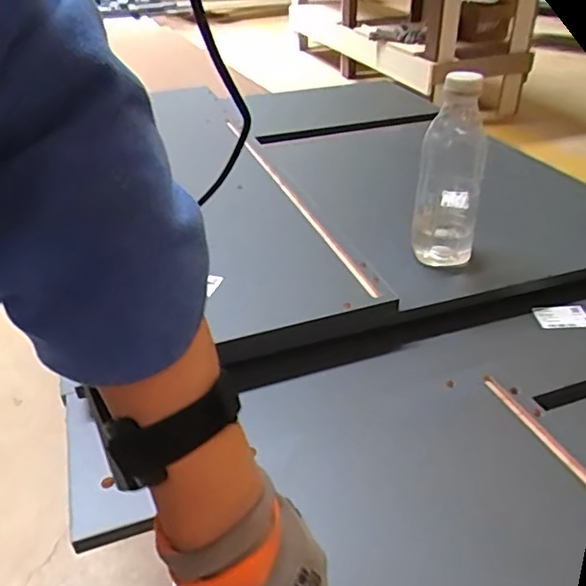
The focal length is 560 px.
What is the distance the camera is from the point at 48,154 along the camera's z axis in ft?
0.678

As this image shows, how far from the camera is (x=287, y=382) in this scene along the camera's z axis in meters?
0.621

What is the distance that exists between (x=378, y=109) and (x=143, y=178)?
1.286 metres

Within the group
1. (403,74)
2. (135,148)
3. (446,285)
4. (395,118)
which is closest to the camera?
(135,148)

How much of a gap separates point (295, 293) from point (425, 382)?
22.5 cm

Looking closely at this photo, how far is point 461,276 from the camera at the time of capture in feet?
2.344

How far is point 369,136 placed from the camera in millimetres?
1178

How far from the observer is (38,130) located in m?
0.202

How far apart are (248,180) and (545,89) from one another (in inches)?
86.77

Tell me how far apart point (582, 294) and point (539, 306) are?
0.238 ft

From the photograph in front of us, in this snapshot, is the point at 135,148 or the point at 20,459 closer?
the point at 135,148

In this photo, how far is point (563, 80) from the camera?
254.8cm

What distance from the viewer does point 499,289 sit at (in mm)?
708

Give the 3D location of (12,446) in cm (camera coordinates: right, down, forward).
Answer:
(-55.3, 30.3, 111.3)

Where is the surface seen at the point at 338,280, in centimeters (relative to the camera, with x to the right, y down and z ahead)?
(5.7, -1.6, 71.2)

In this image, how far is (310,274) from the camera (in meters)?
0.754

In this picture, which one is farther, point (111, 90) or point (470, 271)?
point (470, 271)

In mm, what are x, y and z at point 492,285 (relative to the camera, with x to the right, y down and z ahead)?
(254, -10, 718)

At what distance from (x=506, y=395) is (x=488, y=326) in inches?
5.86

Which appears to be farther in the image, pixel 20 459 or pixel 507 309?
pixel 20 459

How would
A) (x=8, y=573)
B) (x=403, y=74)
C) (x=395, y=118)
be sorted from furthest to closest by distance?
(x=403, y=74) > (x=395, y=118) > (x=8, y=573)

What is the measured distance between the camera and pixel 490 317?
69.9cm

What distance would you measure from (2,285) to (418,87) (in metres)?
2.569
